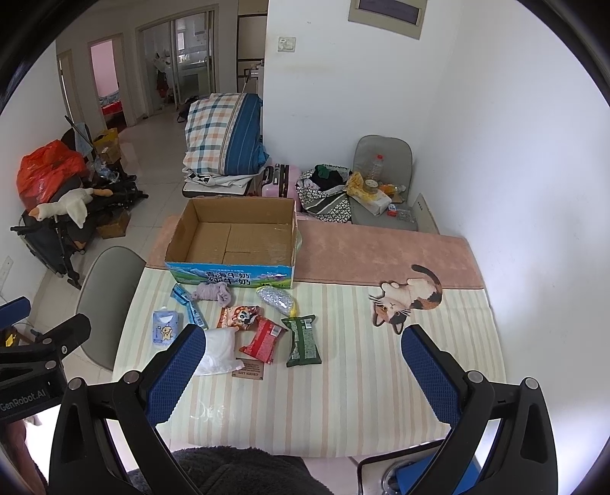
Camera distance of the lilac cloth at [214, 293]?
54.2 centimetres
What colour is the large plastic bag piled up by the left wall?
Red-orange
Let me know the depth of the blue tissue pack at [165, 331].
47.4 centimetres
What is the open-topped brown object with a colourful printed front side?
It is an empty cardboard box.
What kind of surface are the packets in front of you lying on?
They are lying on a table covered with a pale striped cloth.
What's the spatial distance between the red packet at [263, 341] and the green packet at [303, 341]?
8.8 centimetres
